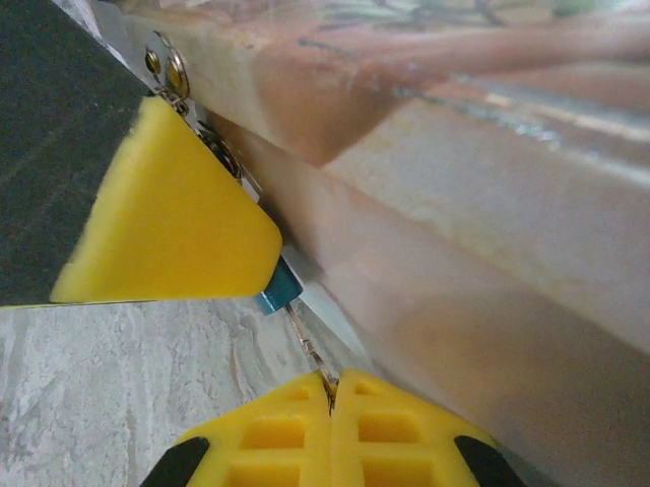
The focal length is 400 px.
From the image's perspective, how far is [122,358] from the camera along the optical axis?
0.679ft

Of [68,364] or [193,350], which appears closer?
[193,350]

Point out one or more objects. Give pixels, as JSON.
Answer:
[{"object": "pink box", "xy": [457, 233]}]

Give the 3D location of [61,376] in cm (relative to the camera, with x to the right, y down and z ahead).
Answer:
(-14.7, 7.4, 21.8)

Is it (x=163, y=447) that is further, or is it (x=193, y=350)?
(x=193, y=350)

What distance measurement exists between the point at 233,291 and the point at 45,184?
36 millimetres

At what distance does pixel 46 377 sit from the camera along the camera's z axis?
0.732ft

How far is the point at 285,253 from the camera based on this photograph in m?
0.10

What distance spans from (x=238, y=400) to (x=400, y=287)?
0.13 metres

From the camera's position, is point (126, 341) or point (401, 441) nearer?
point (401, 441)

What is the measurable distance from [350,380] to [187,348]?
0.13 meters

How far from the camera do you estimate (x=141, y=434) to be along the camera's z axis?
175mm

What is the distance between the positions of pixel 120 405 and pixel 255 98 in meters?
0.19

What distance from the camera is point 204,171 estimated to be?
0.07 meters

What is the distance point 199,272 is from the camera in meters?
0.07

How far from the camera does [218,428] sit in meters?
0.07

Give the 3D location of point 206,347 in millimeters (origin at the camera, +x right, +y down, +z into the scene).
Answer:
(-57, 49, 188)

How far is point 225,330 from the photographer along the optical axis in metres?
0.19
